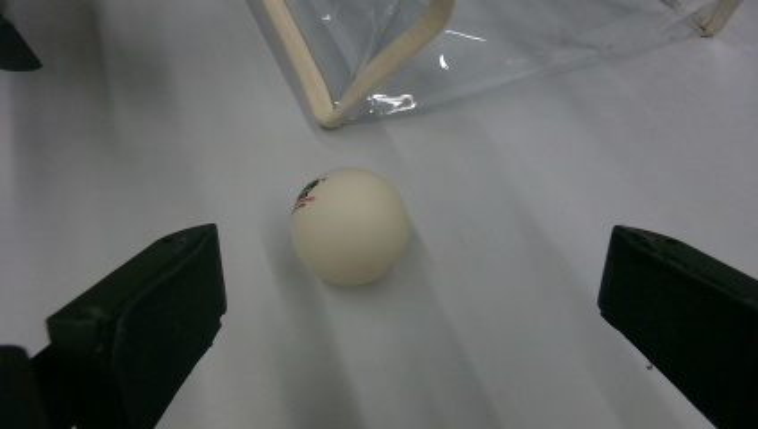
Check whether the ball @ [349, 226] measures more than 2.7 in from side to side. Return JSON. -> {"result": false}
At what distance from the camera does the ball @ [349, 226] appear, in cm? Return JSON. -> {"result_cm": 11.5}
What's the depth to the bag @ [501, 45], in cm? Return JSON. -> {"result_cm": 21.4}
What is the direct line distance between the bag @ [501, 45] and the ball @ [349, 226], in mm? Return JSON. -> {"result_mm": 158}
